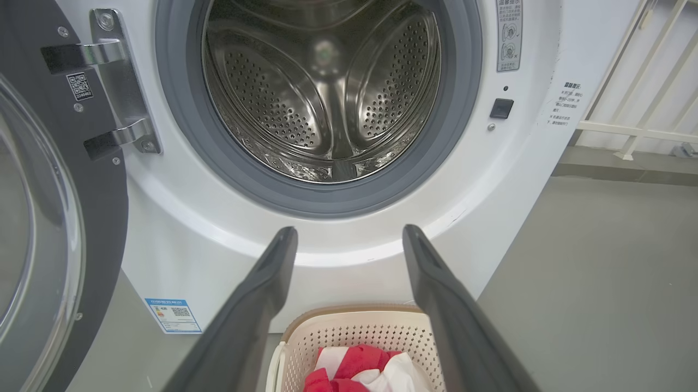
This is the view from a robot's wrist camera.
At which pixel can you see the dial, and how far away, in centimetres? The camera can't see the dial from here.
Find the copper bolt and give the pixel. I can't tell, because I don't see any copper bolt.
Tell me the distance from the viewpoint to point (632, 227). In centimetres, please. Its depth is about 87.9 cm.
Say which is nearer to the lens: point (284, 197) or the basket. Pretty sure it's point (284, 197).
